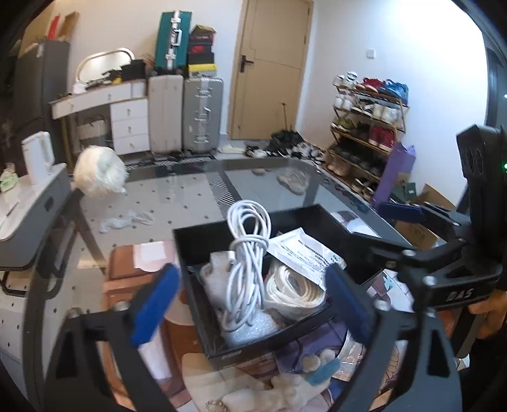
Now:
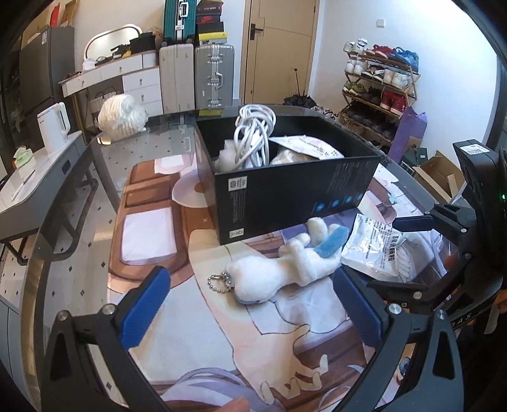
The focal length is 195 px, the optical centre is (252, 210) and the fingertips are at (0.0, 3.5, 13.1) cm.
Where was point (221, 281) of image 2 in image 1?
[219, 407]
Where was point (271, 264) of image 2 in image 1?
[265, 401]
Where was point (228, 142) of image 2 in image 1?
[215, 257]
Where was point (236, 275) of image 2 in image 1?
[234, 410]
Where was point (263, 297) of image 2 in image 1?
out of view
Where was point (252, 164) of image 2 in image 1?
[247, 327]
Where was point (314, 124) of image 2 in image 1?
[312, 215]
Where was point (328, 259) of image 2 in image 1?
[318, 385]
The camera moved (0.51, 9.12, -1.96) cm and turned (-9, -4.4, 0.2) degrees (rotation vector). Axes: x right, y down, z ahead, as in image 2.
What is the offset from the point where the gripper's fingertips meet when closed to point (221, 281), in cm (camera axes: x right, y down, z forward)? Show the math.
In image 1: (219, 407)
Lens distortion: too large to triangulate
Estimated depth ≈ 14.5 cm
Right of the camera ≈ -2.4 cm
Down from the camera ≈ 5.6 cm
Offset = (right, down, depth) − fingertips = (-2.4, 5.6, 14.5) − (0.0, 3.5, 13.1) = (-2.4, 2.1, 1.4) cm
Between the fingers? no
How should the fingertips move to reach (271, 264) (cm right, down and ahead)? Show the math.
In image 1: (265, 401)
Lens distortion: too large to triangulate
Estimated depth ≈ 13.4 cm
Right of the camera = (x − centre x) × depth ÷ focal length = (271 − 252) × 13.4 ÷ 195 = 1.3 cm
Down from the camera = (y − centre y) × depth ÷ focal length = (264 − 210) × 13.4 ÷ 195 = 3.7 cm
Offset = (right, down, depth) − fingertips = (1.3, 3.7, 13.4) − (0.0, 3.5, 13.1) = (1.3, 0.2, 0.3) cm
Between the fingers? yes
